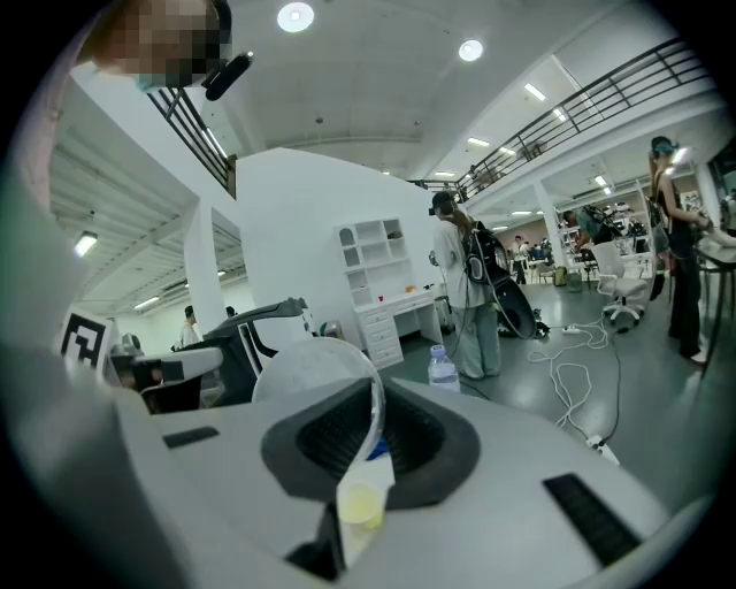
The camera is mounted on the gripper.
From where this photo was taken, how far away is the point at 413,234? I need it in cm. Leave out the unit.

266.3

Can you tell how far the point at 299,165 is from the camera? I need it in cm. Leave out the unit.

223.8

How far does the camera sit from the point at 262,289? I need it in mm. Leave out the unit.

2100

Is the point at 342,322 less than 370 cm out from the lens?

Yes.

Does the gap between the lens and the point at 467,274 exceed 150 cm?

No.

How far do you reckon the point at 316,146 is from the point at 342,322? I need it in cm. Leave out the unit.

588.6

